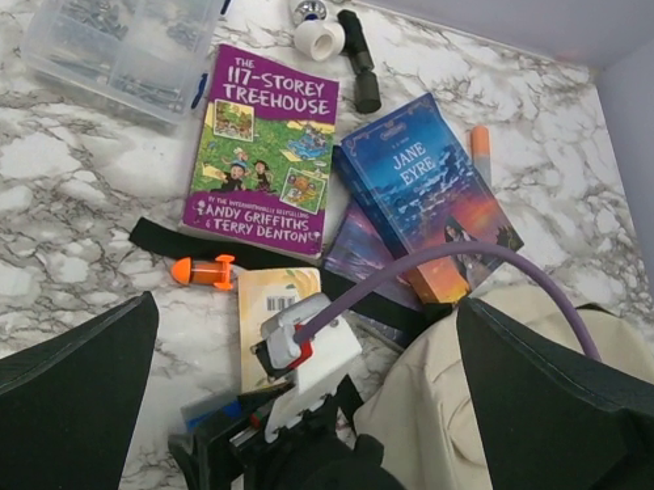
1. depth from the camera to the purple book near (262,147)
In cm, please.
49.4 cm
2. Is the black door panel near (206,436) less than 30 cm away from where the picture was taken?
No black door panel in view, so I can't say.
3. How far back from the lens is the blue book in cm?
55.1 cm
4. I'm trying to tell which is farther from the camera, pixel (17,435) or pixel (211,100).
pixel (211,100)
